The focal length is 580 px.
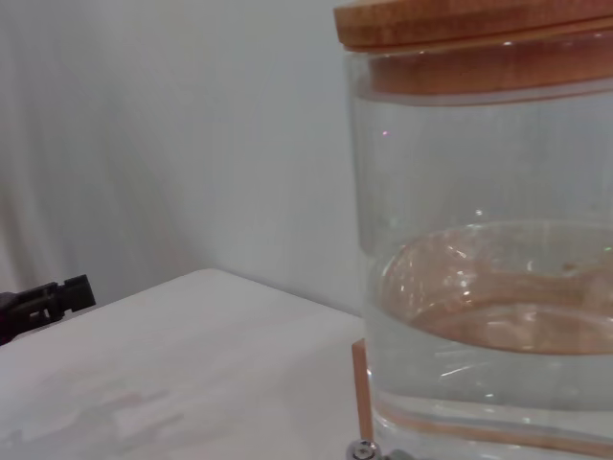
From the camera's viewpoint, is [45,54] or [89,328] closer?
[89,328]

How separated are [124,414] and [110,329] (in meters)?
0.192

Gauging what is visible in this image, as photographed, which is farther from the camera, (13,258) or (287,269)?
(13,258)

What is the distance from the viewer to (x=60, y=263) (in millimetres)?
1214

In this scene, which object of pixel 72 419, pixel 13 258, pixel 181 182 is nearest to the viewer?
pixel 72 419

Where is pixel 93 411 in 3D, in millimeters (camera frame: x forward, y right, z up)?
(540, -203, -166)

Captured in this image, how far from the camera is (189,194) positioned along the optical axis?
2.693ft

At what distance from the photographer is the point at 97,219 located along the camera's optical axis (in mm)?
1043

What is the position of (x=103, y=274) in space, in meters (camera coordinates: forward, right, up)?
(1.089, -0.391, -0.081)

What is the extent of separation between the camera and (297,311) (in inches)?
26.89

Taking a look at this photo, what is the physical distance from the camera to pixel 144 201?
0.913m

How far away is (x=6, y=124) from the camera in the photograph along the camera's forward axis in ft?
3.929

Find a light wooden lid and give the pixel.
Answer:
(474,21)

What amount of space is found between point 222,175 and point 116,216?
32.4 cm

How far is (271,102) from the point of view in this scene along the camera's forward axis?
0.648 m

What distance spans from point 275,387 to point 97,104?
23.58 inches

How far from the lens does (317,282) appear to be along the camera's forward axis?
68.3 cm

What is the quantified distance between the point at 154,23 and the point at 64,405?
48.1 cm
